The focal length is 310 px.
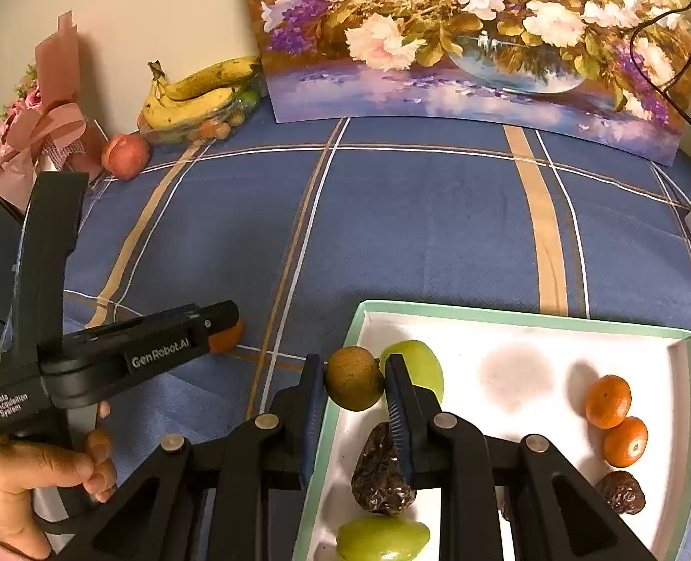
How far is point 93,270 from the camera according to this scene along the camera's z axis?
11.98 inches

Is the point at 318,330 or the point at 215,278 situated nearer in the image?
the point at 318,330

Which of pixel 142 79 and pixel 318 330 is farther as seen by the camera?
pixel 142 79

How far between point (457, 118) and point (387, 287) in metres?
0.241

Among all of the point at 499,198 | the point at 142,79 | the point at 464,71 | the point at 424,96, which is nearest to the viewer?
the point at 499,198

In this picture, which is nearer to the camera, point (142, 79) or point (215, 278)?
point (215, 278)

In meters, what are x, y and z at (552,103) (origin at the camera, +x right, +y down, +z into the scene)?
(0.240, -0.209, 0.255)

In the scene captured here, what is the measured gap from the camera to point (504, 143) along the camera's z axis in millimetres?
278

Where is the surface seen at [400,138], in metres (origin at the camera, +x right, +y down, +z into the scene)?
(0.059, -0.154, 0.305)

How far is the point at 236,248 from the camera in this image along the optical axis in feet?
0.878

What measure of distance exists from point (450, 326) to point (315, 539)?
6.60 inches

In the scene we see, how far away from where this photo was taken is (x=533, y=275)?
20.3 centimetres

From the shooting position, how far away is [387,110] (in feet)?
1.074

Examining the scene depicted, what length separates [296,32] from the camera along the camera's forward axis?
267 millimetres

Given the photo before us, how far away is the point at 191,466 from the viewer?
0.206ft

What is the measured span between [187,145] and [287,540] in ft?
1.631

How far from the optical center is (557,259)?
0.204 metres

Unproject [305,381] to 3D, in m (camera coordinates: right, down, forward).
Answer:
(-0.014, 0.034, 0.100)

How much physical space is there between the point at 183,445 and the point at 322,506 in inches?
5.28

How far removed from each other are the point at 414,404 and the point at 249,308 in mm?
179

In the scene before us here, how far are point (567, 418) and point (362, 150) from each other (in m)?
0.304

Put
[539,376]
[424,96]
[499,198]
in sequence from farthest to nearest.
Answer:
[424,96]
[499,198]
[539,376]

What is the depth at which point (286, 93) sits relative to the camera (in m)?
0.332
